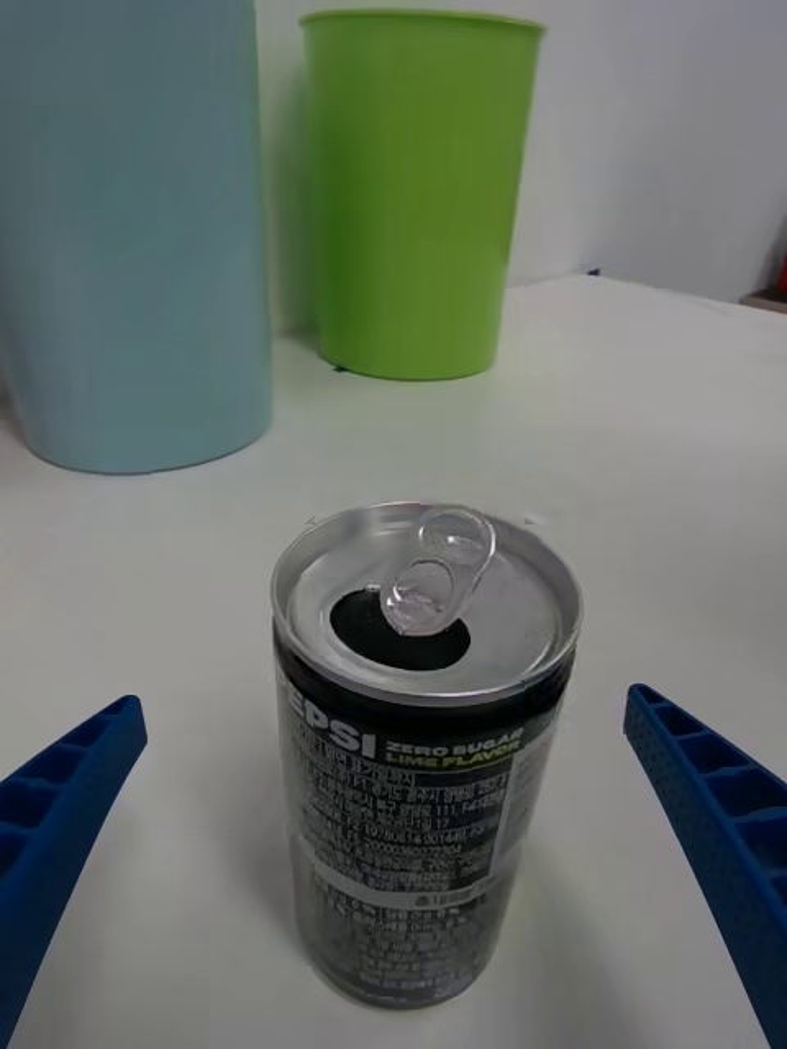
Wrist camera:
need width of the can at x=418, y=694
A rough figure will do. 5 centimetres.
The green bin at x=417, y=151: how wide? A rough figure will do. 14 centimetres.
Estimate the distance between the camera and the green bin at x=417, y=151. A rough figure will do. 41 centimetres.
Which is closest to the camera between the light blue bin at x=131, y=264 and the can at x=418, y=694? The can.
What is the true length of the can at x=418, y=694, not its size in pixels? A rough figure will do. 11 centimetres.
